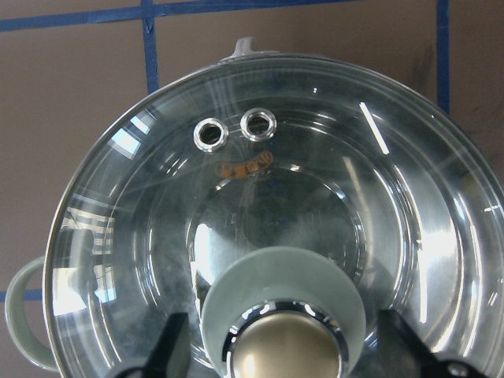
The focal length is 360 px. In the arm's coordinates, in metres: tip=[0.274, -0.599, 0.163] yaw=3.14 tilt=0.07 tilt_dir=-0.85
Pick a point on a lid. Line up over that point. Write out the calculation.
Lid: at (363, 200)
Going straight down, the gripper lands at: (281, 323)
Error right in the image ≈ 0.062 m
Error up in the image ≈ 0.045 m
Image right, in the arm's axes = (cos(yaw), sin(yaw)) = (cos(3.14), sin(3.14)) = (-1.000, 0.002)
Image up, in the arm's axes = (-sin(yaw), cos(yaw)) = (-0.002, -1.000)
Move = error right * image right + error up * image up = 0.062 * (-1.000, 0.002) + 0.045 * (-0.002, -1.000) = (-0.062, -0.045) m
New position = tip + move = (0.274, -0.599) + (-0.062, -0.045) = (0.212, -0.644) m
Distance to move = sqrt((-0.062)^2 + (-0.045)^2) = 0.077 m
Lined up before moving (within 0.02 m)? 0.077 >= 0.02, so no
